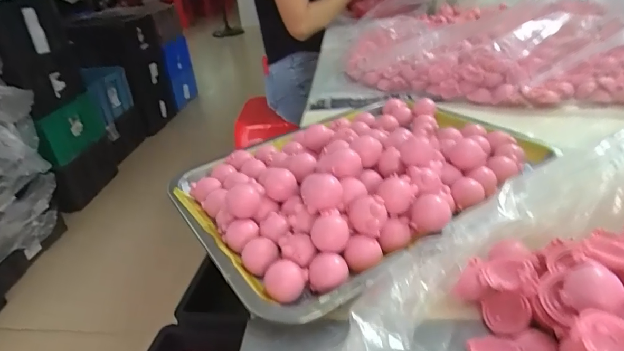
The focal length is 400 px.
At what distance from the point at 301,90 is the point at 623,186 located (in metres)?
1.100

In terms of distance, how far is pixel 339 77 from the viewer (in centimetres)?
74.7

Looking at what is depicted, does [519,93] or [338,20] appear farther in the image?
[338,20]

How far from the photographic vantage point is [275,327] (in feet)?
0.925

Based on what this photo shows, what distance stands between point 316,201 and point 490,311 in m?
0.143

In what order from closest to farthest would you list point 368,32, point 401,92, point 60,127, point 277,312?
point 277,312 → point 401,92 → point 368,32 → point 60,127

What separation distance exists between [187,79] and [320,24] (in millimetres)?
1600

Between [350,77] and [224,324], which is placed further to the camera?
[224,324]

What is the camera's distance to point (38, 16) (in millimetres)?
1503

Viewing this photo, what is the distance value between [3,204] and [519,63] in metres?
1.559

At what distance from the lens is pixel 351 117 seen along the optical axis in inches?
21.29

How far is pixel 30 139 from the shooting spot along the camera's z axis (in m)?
1.405

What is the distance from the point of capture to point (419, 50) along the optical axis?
0.659 metres

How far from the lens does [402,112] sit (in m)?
0.545

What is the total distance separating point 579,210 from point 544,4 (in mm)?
495

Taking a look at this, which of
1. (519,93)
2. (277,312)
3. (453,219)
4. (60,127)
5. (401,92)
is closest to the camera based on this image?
(277,312)

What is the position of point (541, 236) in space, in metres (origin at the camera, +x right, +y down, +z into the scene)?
(0.166, 0.044, 0.291)

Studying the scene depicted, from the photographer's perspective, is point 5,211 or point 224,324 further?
point 5,211

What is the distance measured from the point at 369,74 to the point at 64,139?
1.513 meters

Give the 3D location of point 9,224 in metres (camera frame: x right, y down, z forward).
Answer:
(-1.040, 0.167, 1.391)

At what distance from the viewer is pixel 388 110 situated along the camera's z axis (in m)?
0.550

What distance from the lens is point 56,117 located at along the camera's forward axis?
1639 millimetres

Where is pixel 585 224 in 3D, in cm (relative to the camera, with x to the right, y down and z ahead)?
(19.7, 3.5, 29.0)
